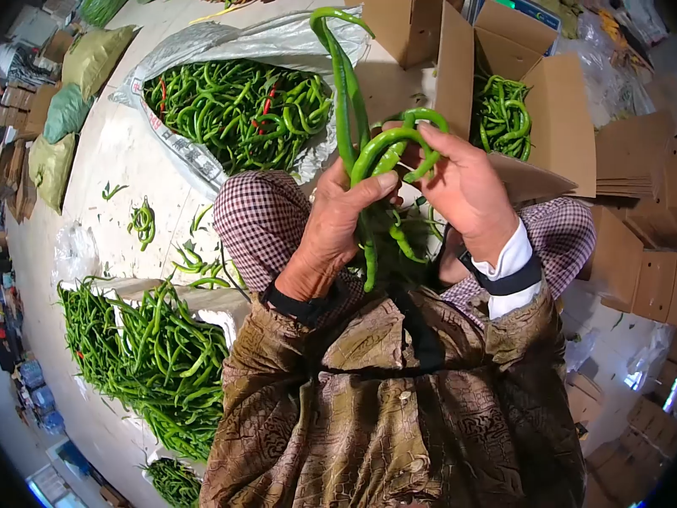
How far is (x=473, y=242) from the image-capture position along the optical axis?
235 millimetres

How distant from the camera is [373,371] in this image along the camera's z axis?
1.081 ft

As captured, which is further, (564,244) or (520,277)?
(564,244)

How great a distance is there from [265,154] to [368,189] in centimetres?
51.3

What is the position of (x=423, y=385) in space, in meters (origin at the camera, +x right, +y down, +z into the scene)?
(0.095, 0.149, 0.256)

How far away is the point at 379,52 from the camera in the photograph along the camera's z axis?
26.93 inches

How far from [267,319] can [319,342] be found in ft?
0.461

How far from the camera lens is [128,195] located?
0.838 m

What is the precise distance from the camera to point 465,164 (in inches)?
7.67

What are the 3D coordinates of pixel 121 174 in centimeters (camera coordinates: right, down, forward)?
(-100.0, -34.3, 84.5)

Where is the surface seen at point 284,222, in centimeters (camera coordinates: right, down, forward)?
(-6.6, -3.8, 31.3)

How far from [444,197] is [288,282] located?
18.8 centimetres

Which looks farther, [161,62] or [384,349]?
[161,62]

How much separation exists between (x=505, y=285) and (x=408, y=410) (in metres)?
0.158

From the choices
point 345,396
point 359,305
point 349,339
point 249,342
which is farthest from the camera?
point 359,305

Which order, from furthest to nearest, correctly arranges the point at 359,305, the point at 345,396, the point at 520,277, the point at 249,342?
the point at 359,305, the point at 249,342, the point at 345,396, the point at 520,277

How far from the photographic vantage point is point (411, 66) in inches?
24.73

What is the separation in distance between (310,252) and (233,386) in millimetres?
197

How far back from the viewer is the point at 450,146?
0.645ft

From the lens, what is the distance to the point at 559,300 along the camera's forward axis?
1.865ft

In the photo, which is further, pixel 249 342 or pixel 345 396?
pixel 249 342

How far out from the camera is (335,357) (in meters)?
0.356

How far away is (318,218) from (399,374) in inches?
9.14
